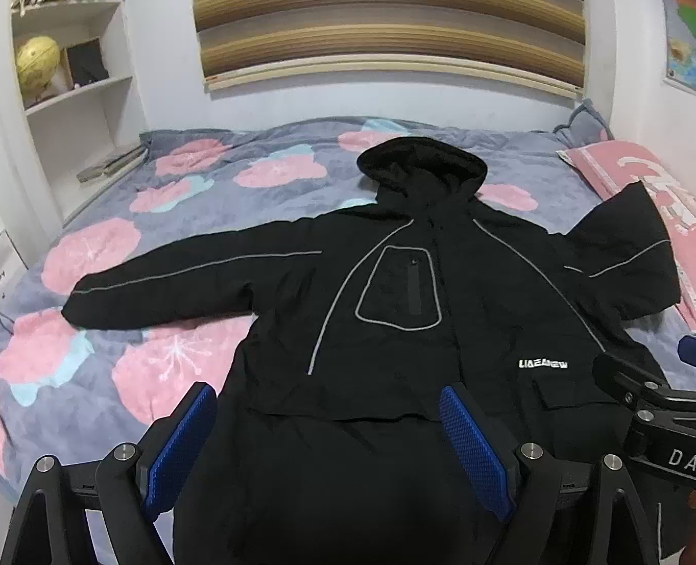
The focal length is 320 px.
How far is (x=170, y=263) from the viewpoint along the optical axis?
17.54 inches

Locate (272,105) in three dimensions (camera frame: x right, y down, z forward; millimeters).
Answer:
(-256, -624, 960)

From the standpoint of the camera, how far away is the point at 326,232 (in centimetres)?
49.9

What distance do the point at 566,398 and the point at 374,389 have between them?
0.648 feet

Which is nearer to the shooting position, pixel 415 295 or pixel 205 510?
pixel 205 510

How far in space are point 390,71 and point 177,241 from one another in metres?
0.85

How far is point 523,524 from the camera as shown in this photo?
4.4 cm

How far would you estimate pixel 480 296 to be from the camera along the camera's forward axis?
0.39 meters

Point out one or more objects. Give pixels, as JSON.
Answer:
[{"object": "yellow globe", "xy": [37, 63]}]

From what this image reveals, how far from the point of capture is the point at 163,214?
2.138 ft

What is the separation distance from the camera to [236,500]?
19.3 cm

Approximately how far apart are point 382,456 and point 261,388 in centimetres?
12.8

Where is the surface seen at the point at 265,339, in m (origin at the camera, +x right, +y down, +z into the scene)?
(-0.086, 0.059, 0.317)

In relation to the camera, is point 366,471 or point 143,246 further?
point 143,246

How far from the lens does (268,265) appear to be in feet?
1.34

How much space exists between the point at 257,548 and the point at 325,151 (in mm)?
884

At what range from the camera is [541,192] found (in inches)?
25.86

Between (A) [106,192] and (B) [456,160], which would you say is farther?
(A) [106,192]
